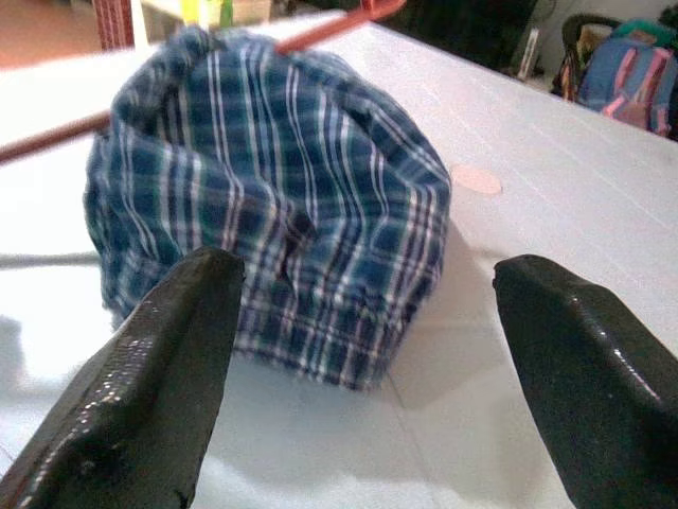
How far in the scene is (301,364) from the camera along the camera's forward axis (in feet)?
0.552

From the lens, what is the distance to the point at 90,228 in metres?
0.192

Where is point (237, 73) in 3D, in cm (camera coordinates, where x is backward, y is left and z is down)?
(-20.2, 4.8, -8.4)

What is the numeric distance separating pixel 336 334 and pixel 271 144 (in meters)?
0.093

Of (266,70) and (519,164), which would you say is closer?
(266,70)

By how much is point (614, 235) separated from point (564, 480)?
36.1 cm

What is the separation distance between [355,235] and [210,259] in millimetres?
91

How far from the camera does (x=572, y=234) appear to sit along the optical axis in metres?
0.357

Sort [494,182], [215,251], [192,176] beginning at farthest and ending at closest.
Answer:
1. [494,182]
2. [192,176]
3. [215,251]

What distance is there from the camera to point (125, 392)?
5.6 centimetres

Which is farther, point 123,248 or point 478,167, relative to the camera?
point 478,167

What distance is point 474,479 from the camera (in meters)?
0.181

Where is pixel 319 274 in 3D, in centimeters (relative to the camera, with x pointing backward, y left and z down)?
(-16.8, 0.8, 0.9)

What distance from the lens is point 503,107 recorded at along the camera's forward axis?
57.7cm

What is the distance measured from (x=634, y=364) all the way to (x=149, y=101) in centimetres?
20.0

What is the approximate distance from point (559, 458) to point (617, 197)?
0.442m

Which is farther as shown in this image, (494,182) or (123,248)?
(494,182)

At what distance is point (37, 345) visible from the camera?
0.187m

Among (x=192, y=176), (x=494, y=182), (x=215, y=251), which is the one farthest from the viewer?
(x=494, y=182)

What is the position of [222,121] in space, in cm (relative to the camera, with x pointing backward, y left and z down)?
(-20.1, 5.4, -6.1)

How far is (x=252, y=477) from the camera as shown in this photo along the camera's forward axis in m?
0.164

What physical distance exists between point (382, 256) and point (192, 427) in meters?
0.105

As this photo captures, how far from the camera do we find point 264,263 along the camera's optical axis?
16.9 cm
